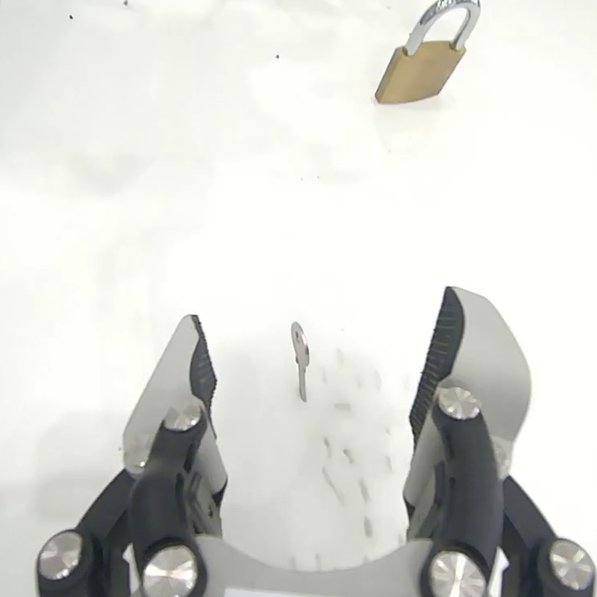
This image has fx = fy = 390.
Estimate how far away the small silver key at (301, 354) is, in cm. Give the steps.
Physical size ≈ 3.0 cm
Opposite edges: (297, 322), (306, 389)
Size in the image = √((306 - 297)² + (389 - 322)²) = 68 px
Depth = focal length × physical size / size in the image = 390 × 3.0 / 68 = 17.2 cm
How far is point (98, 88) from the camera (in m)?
0.20
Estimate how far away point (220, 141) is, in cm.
20.1
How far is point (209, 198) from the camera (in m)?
0.19
